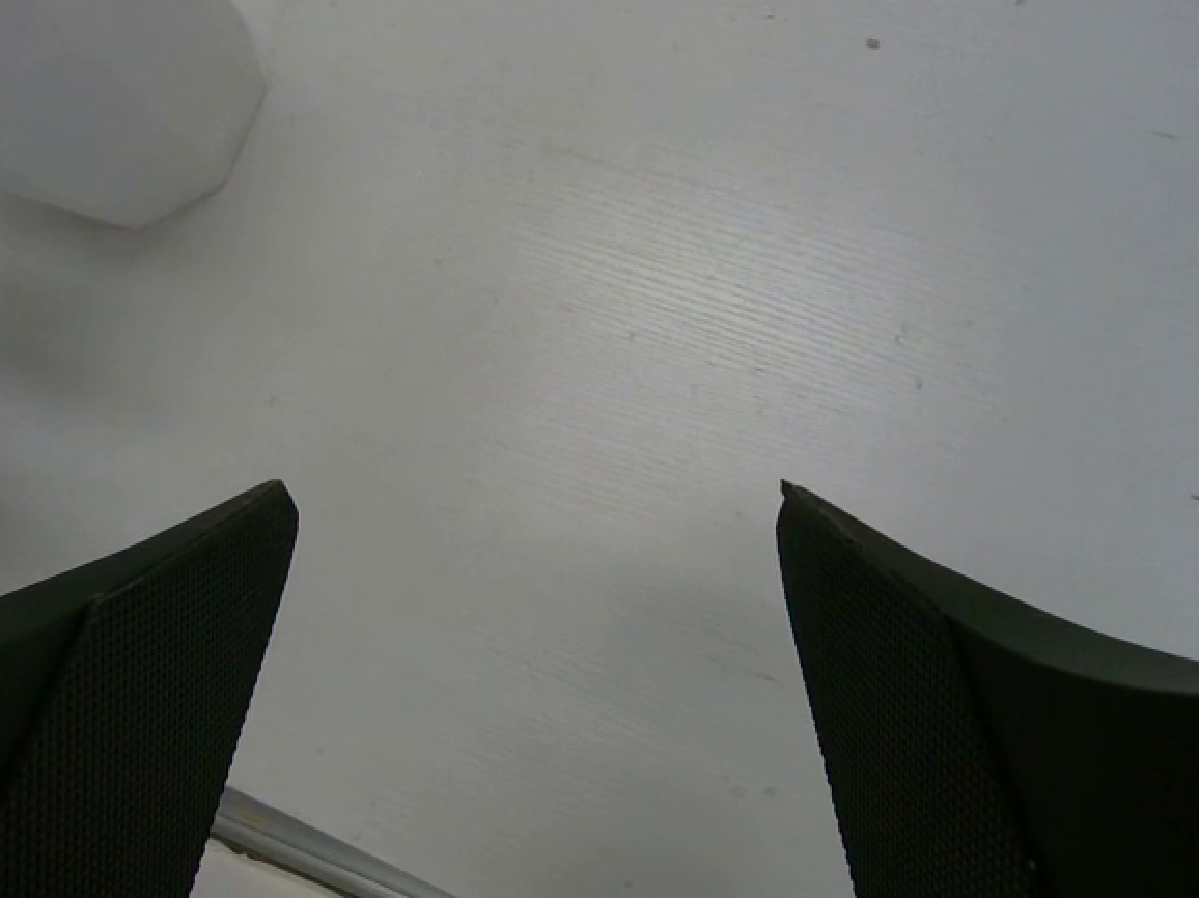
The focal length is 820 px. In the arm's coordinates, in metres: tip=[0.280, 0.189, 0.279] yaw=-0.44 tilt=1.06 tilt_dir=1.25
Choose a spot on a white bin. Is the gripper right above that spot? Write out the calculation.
White bin: pixel (57, 50)
Spot straight below the gripper: (665, 531)
Offset right in the image ~ -0.239 m
Offset up in the image ~ 0.196 m
Image right, in the arm's axes = (cos(yaw), sin(yaw)) = (cos(-0.44), sin(-0.44)) = (0.905, -0.426)
Image up, in the arm's axes = (-sin(yaw), cos(yaw)) = (0.426, 0.905)
Move = offset right * image right + offset up * image up = -0.239 * (0.905, -0.426) + 0.196 * (0.426, 0.905) = (-0.133, 0.279) m
New position = tip + move = (0.280, 0.189) + (-0.133, 0.279) = (0.147, 0.468) m
Length of the move = sqrt((-0.133)**2 + 0.279**2) = 0.309 m
Lined up (within 0.02 m)? 0.309 >= 0.02, so no
